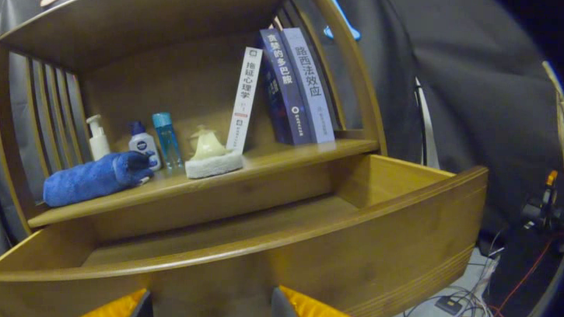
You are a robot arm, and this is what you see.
Behind the drawer at 256,249, at a greater camera distance, sits the surface at 176,236, by 10.0 inches.
Checking the surface at 187,180 against the surface at 260,130, the farther from the camera turns out to be the surface at 260,130.
The surface at 227,261 sits 5.0 inches from the camera.
Along the camera's viewing axis, the surface at 154,279 is 4.6 inches out.
Seen from the camera, the surface at 352,195 lies at a depth of 16.4 inches.
From where the picture was taken, the surface at 282,85 is about 17.9 inches away.
